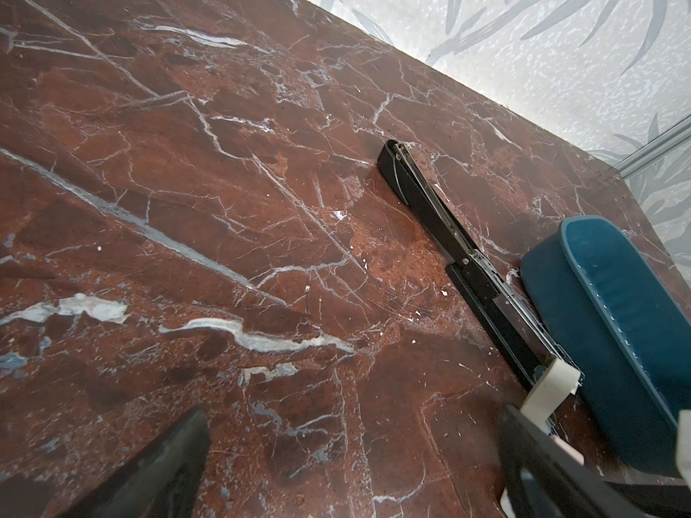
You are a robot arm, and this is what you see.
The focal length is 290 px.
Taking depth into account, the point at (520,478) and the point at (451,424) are 160 millimeters apart.
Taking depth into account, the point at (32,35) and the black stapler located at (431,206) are 352 millimeters apart.
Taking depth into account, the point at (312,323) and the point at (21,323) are 156 millimeters apart.
